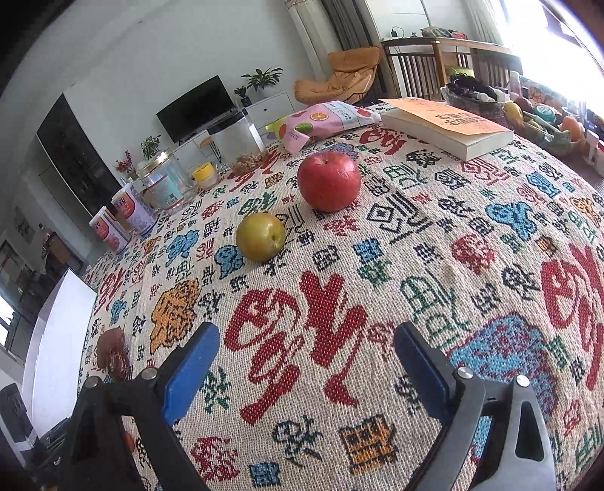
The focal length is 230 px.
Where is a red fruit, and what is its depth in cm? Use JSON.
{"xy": [328, 176], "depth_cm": 21.6}
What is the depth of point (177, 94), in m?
1.918
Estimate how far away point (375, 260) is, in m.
0.192
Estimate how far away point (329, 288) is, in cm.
19.1
